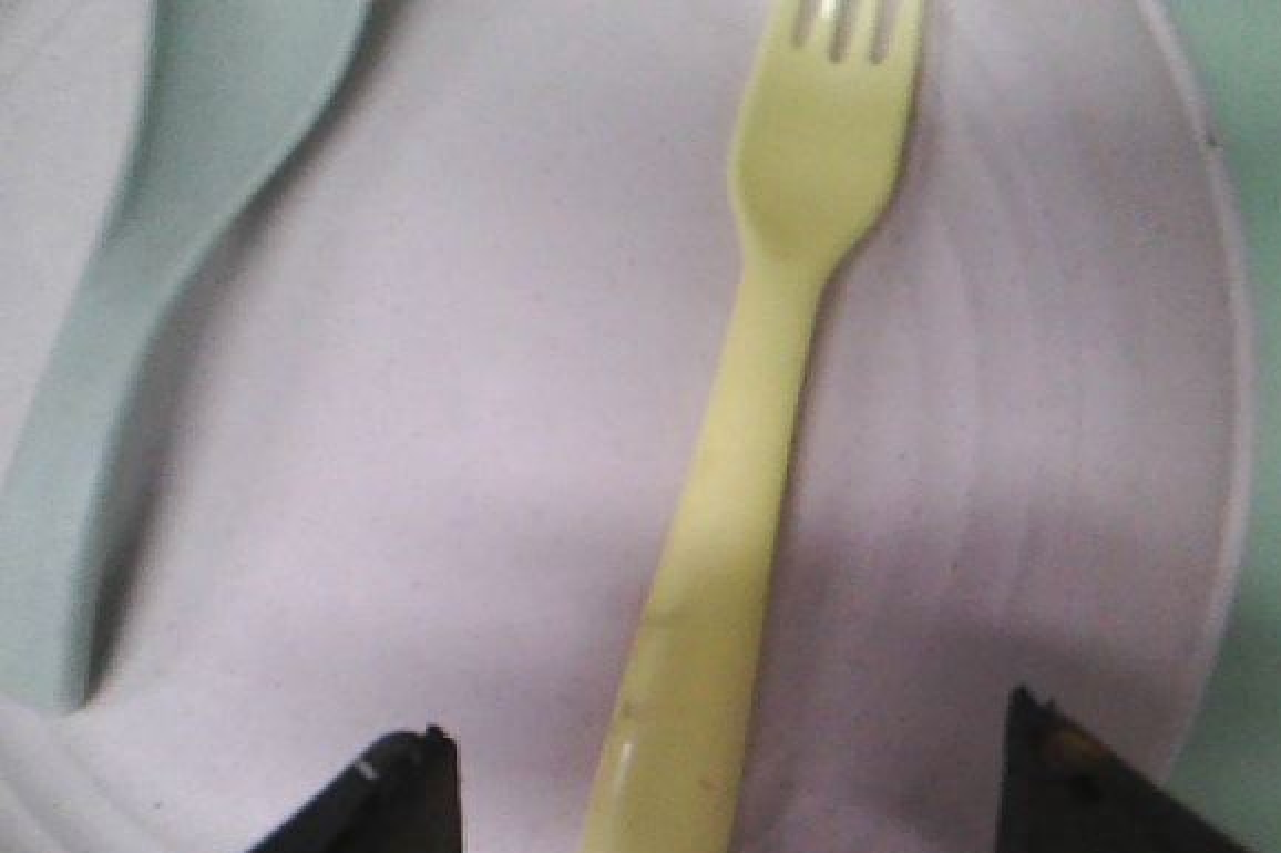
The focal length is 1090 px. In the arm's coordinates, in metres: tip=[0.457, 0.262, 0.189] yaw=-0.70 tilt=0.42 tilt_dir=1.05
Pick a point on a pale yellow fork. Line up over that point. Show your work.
Pale yellow fork: at (825, 116)
Going straight down, the gripper lands at: (753, 735)
Offset right in the image ≈ 0.014 m
Offset up in the image ≈ 0.094 m
Image right, in the arm's axes = (cos(yaw), sin(yaw)) = (cos(-0.70), sin(-0.70)) = (0.765, -0.644)
Image up, in the arm's axes = (-sin(yaw), cos(yaw)) = (0.644, 0.765)
Move = offset right · image right + offset up · image up = 0.014 · (0.765, -0.644) + 0.094 · (0.644, 0.765) = (0.071, 0.063) m
Target = tip + move = (0.457, 0.262) + (0.071, 0.063) = (0.528, 0.325) m
Length of the move = √(0.071² + 0.063²) = 0.095 m
Lined up before moving (within 0.02 m)? 0.095 ≥ 0.02, so no
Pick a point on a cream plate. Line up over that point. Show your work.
Cream plate: at (439, 364)
Going straight down, the gripper lands at: (753, 735)
Offset right in the image ≈ -0.049 m
Offset up in the image ≈ 0.060 m
Image right, in the arm's axes = (cos(yaw), sin(yaw)) = (cos(-0.70), sin(-0.70)) = (0.765, -0.644)
Image up, in the arm's axes = (-sin(yaw), cos(yaw)) = (0.644, 0.765)
Move = offset right · image right + offset up · image up = -0.049 · (0.765, -0.644) + 0.060 · (0.644, 0.765) = (0.001, 0.077) m
Target = tip + move = (0.457, 0.262) + (0.001, 0.077) = (0.458, 0.339) m
Length of the move = √(0.001² + 0.077²) = 0.077 m
Lined up before moving (within 0.02 m)? 0.077 ≥ 0.02, so no
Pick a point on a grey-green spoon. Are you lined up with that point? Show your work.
Grey-green spoon: at (244, 76)
Going straight down, the gripper lands at: (753, 735)
Offset right in the image ≈ -0.078 m
Offset up in the image ≈ 0.106 m
Image right, in the arm's axes = (cos(yaw), sin(yaw)) = (cos(-0.70), sin(-0.70)) = (0.765, -0.644)
Image up, in the arm's axes = (-sin(yaw), cos(yaw)) = (0.644, 0.765)
Move = offset right · image right + offset up · image up = -0.078 · (0.765, -0.644) + 0.106 · (0.644, 0.765) = (0.009, 0.131) m
Target = tip + move = (0.457, 0.262) + (0.009, 0.131) = (0.466, 0.393) m
Length of the move = √(0.009² + 0.131²) = 0.131 m
Lined up (within 0.02 m)? 0.131 ≥ 0.02, so no
